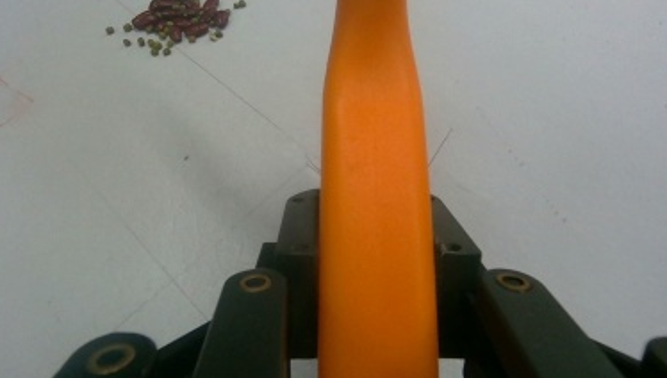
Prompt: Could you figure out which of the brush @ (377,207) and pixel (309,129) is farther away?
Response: Pixel (309,129)

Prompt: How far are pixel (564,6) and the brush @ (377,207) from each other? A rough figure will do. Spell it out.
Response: Two hundred seventy-four millimetres

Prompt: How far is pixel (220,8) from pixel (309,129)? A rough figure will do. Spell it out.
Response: One hundred twenty-three millimetres

